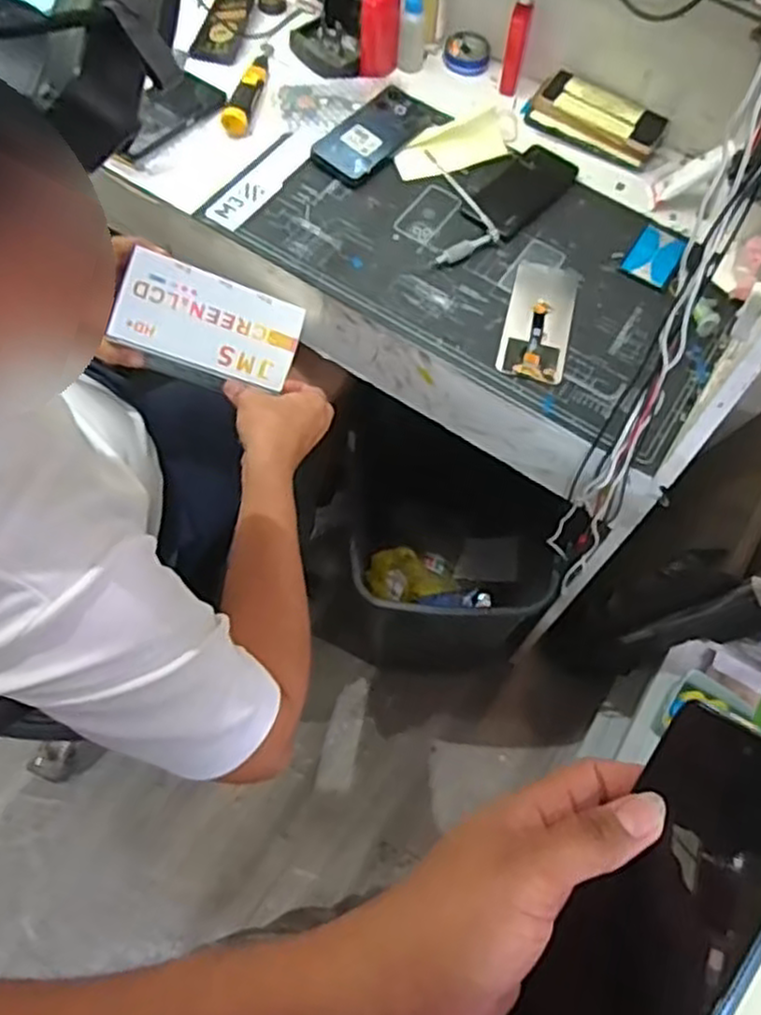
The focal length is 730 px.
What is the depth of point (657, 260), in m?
0.86
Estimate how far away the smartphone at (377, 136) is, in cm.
89.9
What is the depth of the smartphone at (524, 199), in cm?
88.7
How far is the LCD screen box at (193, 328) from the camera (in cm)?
75.4
